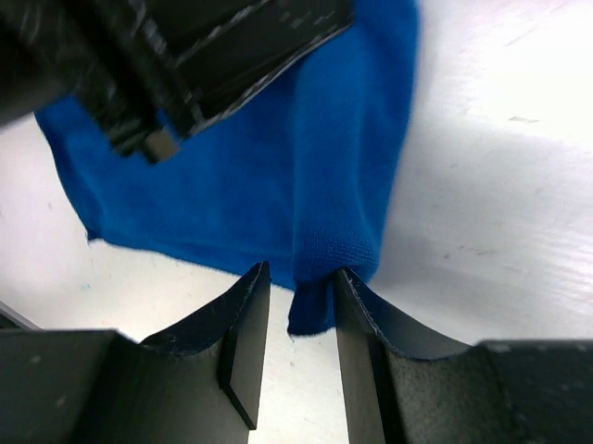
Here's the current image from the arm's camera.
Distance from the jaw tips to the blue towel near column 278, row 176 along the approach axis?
approximately 0.061m
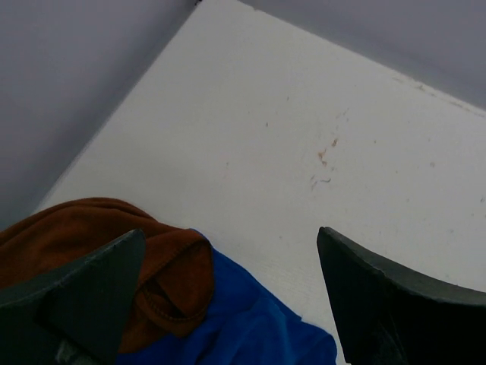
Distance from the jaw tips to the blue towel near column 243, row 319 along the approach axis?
approximately 0.012m
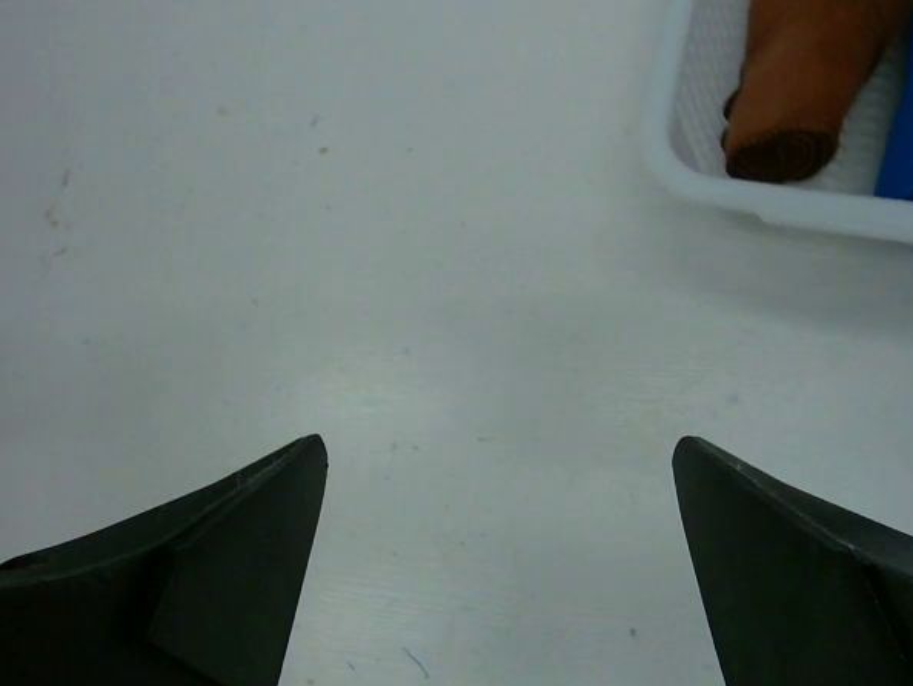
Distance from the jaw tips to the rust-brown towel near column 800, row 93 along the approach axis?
approximately 0.217m
